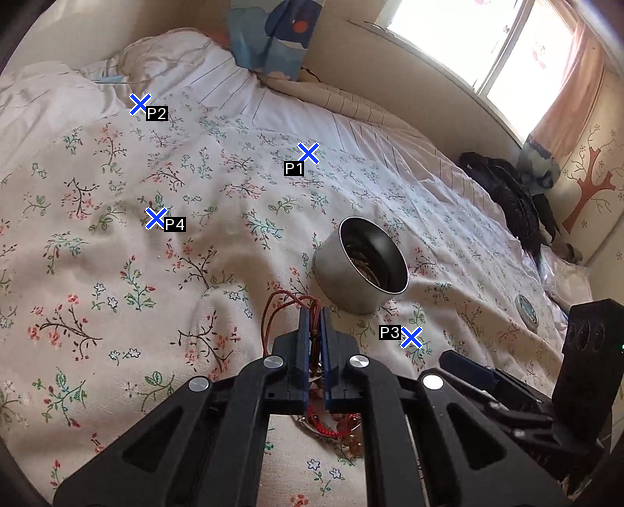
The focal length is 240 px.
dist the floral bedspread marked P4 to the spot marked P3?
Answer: 30.3cm
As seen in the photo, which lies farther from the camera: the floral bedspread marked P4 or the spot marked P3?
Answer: The spot marked P3 is further.
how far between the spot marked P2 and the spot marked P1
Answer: 35.4cm or so.
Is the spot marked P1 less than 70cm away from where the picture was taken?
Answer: Yes.
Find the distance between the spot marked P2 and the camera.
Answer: It's about 29.9cm away.
